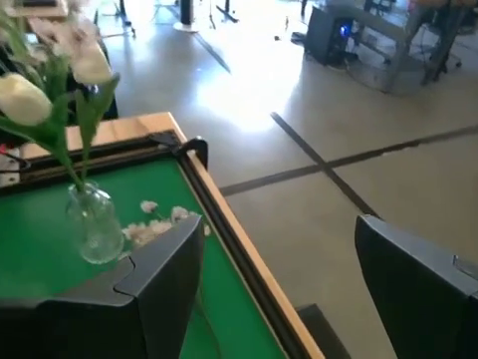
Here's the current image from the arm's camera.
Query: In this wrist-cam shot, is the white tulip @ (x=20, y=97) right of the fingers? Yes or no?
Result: no
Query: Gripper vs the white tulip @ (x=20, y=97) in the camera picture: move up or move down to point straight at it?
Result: Up, as the camera sees it.
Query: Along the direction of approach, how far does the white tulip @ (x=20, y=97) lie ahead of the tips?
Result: Around 16.1 centimeters to go.
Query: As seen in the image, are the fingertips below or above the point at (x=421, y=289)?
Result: In the image, the fingertips are above the point at (x=421, y=289).
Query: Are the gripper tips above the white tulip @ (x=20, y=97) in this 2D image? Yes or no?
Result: No.
